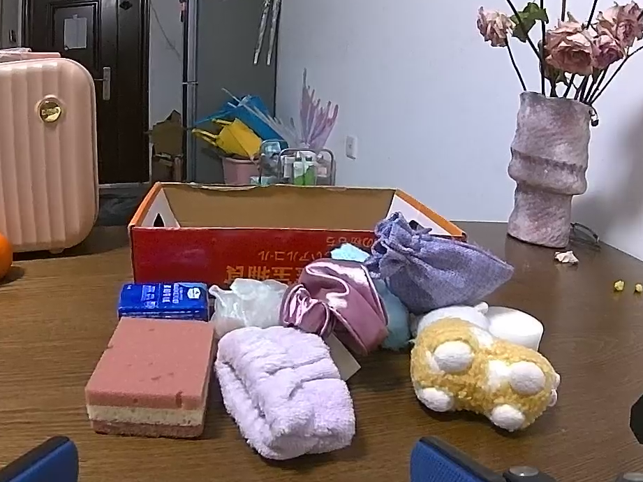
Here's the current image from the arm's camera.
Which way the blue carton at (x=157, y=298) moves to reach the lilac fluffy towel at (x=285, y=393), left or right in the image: right.
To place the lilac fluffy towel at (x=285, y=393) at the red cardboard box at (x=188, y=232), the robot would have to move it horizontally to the left in the image.
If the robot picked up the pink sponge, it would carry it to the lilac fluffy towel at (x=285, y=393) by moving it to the right in the frame.
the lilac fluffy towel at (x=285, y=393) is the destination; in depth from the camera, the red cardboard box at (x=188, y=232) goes closer
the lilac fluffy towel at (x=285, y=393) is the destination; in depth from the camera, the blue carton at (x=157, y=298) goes closer
